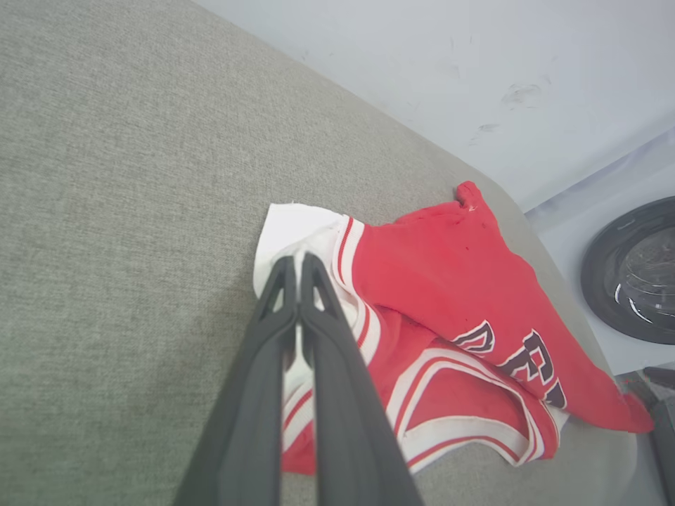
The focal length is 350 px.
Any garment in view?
yes
